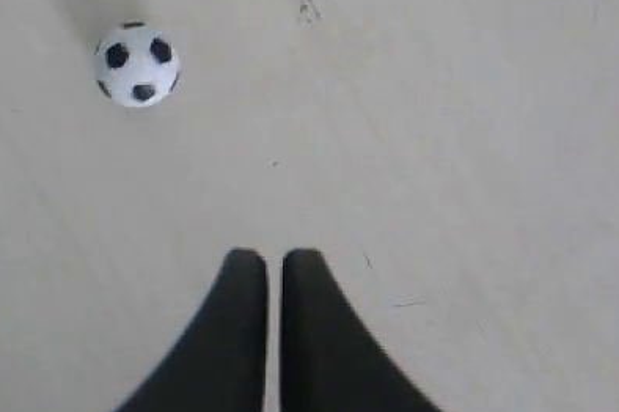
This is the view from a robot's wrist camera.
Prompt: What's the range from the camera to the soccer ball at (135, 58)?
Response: It's 33.6 centimetres away.

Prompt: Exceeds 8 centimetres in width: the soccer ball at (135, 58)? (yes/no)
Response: no

